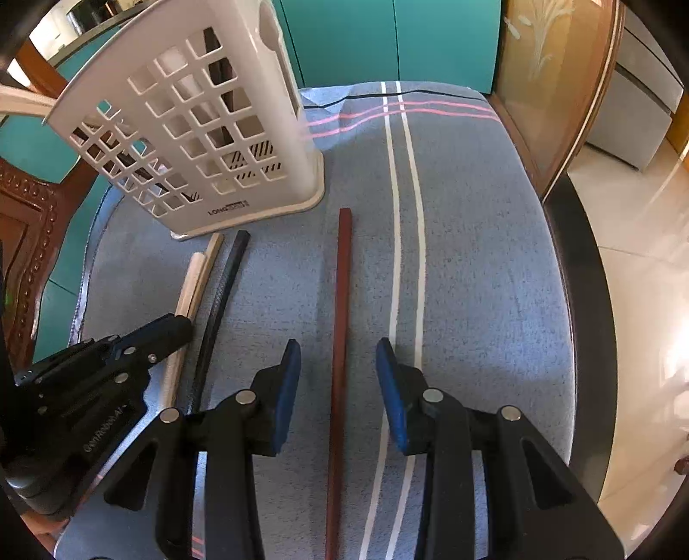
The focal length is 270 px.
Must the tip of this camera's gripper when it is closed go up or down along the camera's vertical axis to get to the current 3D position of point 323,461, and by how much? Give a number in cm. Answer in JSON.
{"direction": "down", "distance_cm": 5.5}

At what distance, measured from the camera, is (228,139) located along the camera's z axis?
0.407 feet

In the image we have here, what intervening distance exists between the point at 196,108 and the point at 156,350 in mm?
132

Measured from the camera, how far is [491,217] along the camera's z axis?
5.40 inches

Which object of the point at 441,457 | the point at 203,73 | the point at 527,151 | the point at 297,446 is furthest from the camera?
the point at 527,151

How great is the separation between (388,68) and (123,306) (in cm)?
125.1

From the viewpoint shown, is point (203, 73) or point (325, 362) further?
point (325, 362)

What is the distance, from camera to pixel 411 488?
0.096 meters

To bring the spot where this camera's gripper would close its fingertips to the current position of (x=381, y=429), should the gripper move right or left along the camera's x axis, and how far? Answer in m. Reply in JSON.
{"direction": "right", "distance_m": 0.018}

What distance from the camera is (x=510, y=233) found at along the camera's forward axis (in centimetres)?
13.1

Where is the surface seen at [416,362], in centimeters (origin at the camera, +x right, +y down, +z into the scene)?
(3.7, 4.1, 12.3)

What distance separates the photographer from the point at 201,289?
0.547ft

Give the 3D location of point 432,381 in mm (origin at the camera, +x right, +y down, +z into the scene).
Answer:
(45, 50, 117)

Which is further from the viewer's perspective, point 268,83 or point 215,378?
point 215,378

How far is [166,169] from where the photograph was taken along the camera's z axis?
13.0cm

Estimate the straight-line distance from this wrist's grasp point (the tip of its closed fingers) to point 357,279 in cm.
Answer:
4.2

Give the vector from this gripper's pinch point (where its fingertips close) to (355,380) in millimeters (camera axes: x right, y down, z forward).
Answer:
(6, 14, -3)

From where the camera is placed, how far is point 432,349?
124 mm

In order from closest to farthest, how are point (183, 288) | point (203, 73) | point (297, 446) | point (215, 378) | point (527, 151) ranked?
point (203, 73)
point (297, 446)
point (215, 378)
point (183, 288)
point (527, 151)

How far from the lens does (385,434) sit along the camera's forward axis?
0.111 metres

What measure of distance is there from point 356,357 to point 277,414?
6.4cm

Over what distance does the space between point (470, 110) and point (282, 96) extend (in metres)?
0.166

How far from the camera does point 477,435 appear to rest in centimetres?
6.4

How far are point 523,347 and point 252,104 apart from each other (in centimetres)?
18.0

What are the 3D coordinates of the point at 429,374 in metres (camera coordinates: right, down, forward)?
(0.043, 0.046, 0.119)

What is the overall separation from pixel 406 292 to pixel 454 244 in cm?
3.9

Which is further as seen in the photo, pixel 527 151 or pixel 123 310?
pixel 527 151
